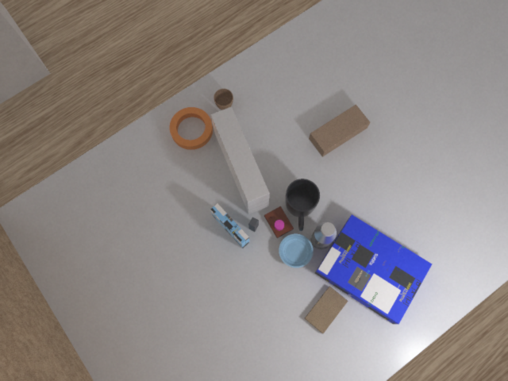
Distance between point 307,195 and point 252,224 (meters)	0.175 metres
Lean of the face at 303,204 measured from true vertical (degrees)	90°
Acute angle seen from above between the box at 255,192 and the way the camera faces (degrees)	20°
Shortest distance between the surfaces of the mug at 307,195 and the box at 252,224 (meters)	0.079 metres
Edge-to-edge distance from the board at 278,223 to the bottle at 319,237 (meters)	0.048 metres
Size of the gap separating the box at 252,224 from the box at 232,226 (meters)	0.021 metres
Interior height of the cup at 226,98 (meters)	0.033 metres
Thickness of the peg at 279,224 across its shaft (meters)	0.024 metres
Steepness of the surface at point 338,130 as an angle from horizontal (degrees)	0°
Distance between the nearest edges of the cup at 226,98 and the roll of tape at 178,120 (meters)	0.034 metres
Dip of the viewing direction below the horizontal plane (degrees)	74°
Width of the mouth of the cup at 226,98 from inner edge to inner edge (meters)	0.049 metres
